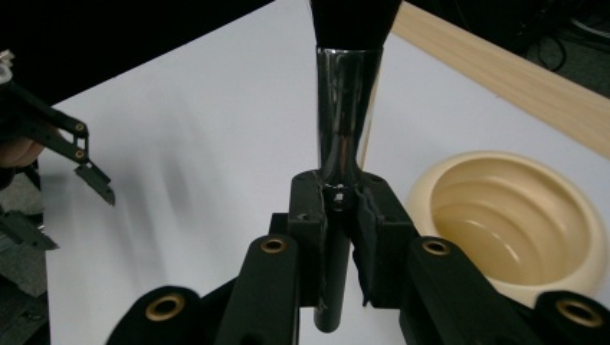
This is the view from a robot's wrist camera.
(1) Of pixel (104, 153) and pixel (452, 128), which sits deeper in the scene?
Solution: Pixel (104, 153).
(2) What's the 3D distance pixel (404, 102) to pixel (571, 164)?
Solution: Approximately 6.5 in.
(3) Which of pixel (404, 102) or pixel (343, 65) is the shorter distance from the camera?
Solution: Pixel (343, 65).
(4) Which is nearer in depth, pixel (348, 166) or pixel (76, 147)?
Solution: Pixel (348, 166).
